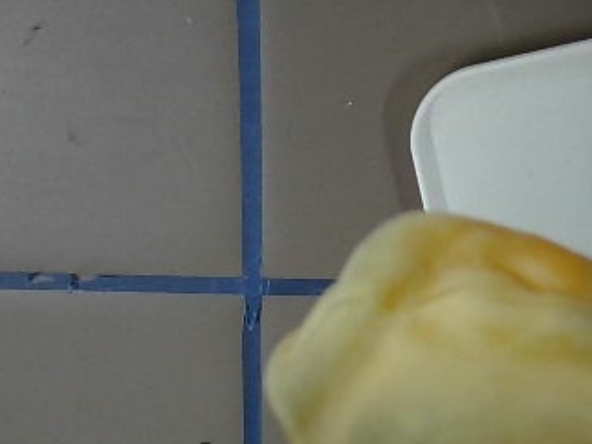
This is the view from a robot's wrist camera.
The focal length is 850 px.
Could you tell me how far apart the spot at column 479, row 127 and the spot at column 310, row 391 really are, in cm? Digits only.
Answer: 26.1
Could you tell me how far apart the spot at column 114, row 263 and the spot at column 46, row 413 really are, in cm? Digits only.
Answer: 10.4
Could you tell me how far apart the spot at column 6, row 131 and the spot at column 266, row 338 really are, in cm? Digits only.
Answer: 16.2
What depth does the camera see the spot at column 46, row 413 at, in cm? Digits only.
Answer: 48.1
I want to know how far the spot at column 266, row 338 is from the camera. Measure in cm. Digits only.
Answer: 45.2
